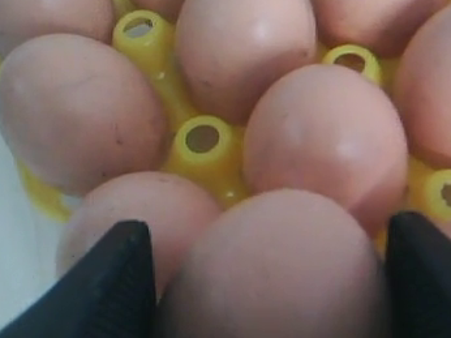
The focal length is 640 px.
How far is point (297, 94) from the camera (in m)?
0.15
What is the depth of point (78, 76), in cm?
16.7
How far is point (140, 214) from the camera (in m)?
0.14
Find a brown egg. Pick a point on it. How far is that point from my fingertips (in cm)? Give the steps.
Where the fingertips would meet: at (268, 267), depth ≈ 12.0 cm
Brown egg: at (271, 333), depth ≈ 9.5 cm
Ahead = object depth − fingertip depth = 9.5 − 12.0 = -2.5 cm
Right of the fingertips ≈ 0.0 cm
Down from the fingertips ≈ 0.2 cm
Distance = √(ahead² + right² + down²) = √((-2.5)² + 0.0² + 0.2²) = 2.5 cm
